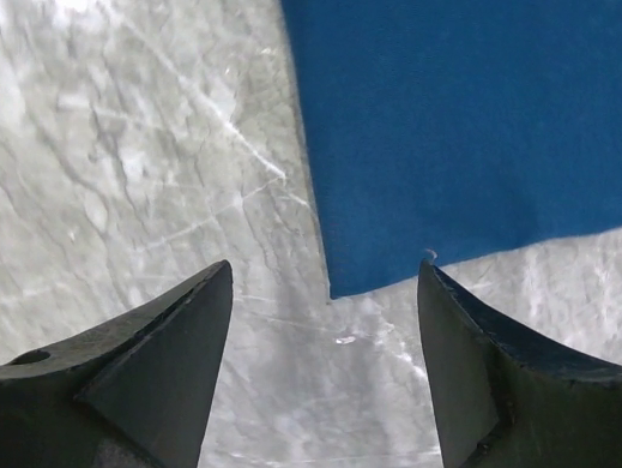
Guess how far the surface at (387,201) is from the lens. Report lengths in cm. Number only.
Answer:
20.2
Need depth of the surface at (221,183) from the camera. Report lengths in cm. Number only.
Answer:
19.4
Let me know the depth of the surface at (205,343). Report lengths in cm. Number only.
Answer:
12.4
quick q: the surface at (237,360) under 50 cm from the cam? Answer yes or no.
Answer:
Yes
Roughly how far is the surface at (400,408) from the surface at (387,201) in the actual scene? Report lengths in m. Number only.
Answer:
0.110
